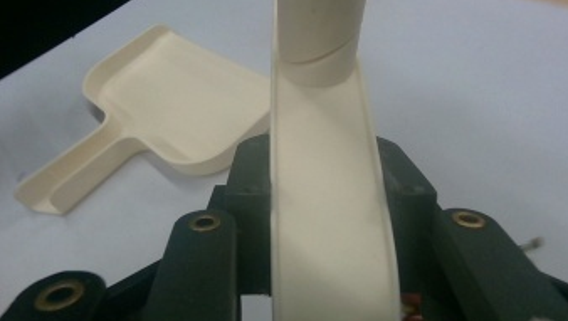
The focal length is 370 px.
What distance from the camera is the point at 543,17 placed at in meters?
0.274

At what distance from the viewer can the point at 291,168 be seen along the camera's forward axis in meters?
0.085

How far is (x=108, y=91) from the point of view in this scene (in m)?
0.313

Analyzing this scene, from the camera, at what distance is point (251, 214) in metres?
0.079

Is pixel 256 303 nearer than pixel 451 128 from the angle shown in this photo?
Yes

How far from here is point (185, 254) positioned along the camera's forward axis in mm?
65

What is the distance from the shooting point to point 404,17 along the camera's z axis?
0.306m

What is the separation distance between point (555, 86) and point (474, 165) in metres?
0.085

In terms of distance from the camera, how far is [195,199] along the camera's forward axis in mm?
235

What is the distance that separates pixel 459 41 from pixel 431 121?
0.085 meters

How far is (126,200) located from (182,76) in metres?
0.120

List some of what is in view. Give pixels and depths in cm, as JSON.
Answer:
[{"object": "brush", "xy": [328, 246], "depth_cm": 7.4}]

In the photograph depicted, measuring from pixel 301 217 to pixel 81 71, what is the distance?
0.349 metres

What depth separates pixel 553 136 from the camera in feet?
0.694

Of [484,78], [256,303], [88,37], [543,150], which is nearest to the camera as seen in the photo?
[256,303]

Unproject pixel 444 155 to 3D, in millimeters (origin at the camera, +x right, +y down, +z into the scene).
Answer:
(96, -3, 218)

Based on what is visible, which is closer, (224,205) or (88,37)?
(224,205)

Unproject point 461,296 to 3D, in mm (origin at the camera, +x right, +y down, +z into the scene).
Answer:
(30, 23, 60)
